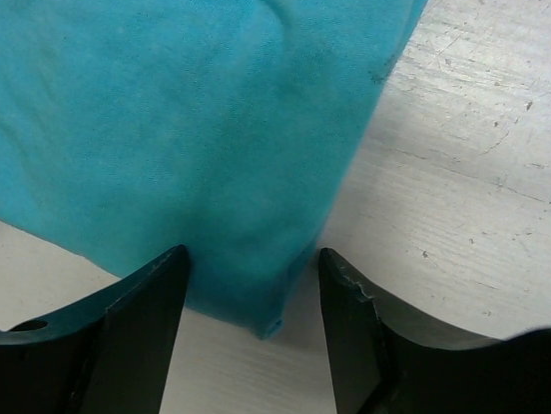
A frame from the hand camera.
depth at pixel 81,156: 13.7 centimeters
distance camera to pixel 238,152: 12.9 centimeters
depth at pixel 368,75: 11.5 centimeters
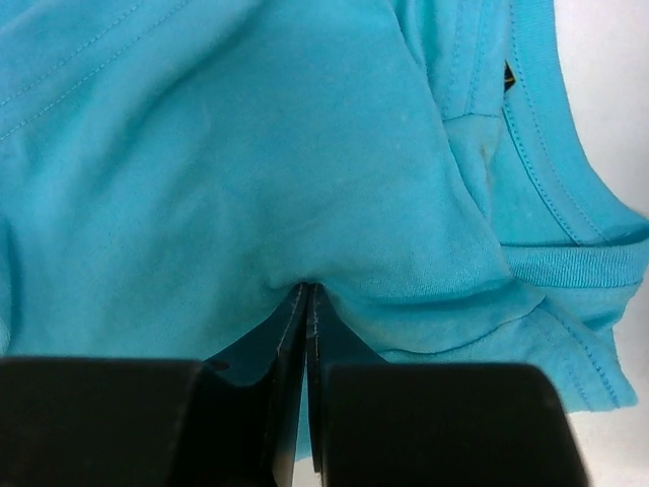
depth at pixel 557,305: 14.6 centimeters
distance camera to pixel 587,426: 18.0 centimeters
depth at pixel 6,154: 12.1 centimeters
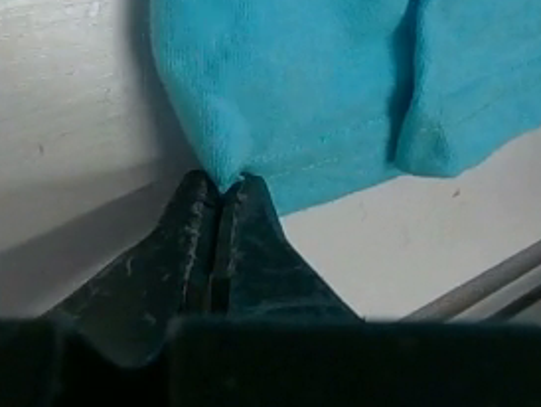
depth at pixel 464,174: 21.4 centimeters
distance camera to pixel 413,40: 16.2 centimeters
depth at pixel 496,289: 25.7 centimeters
